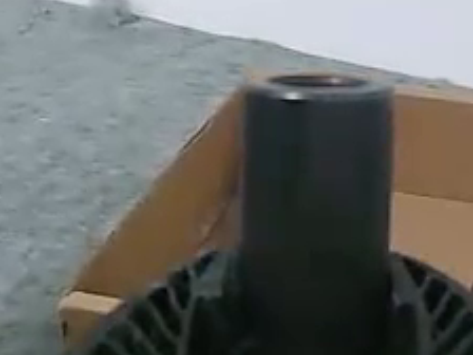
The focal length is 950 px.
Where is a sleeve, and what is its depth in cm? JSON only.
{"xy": [315, 191], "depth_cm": 10.8}
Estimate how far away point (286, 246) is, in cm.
11.0
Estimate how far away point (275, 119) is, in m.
0.108
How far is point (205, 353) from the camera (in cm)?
10.8
